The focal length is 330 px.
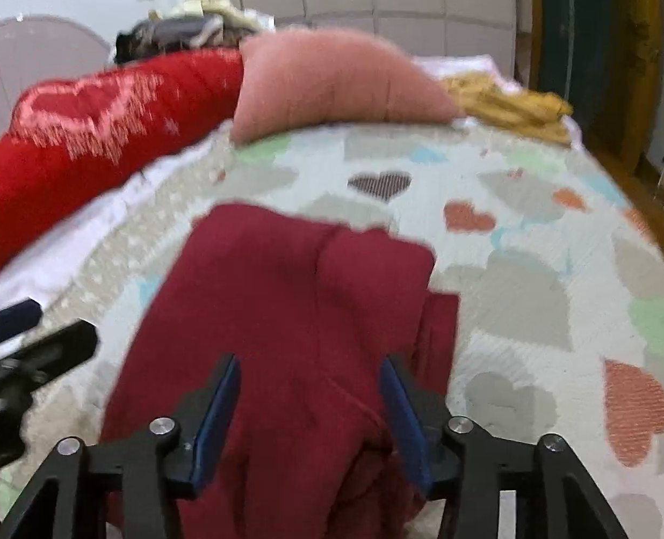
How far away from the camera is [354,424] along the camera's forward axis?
138 millimetres

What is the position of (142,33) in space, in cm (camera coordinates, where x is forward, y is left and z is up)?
(76.9, 61.8, 81.2)

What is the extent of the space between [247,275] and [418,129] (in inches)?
17.73

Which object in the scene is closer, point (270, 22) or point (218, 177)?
point (218, 177)

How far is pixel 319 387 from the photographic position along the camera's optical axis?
160mm

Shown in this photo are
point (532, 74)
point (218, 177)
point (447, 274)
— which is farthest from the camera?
point (532, 74)

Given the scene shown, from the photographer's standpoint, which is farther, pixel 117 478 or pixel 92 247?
pixel 92 247

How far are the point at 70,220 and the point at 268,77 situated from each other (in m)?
0.413

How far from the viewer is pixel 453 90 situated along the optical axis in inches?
24.54

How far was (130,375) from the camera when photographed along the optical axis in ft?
0.573

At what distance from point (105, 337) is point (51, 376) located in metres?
0.188

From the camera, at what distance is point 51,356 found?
92 millimetres

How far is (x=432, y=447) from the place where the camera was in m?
0.068

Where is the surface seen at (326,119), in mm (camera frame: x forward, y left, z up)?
(528, 6, 257)

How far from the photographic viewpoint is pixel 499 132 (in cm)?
53.6

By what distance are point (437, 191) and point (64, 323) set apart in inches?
17.71

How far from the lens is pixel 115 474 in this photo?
0.172 ft

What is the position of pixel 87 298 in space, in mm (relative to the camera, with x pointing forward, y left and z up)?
(286, 263, -30)

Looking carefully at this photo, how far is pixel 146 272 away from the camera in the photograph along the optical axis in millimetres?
315

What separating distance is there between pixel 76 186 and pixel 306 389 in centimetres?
49.9

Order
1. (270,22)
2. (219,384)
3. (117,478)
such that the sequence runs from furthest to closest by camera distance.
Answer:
(270,22) > (219,384) > (117,478)

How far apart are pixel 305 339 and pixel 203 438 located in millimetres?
124

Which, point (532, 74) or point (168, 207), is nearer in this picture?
point (168, 207)
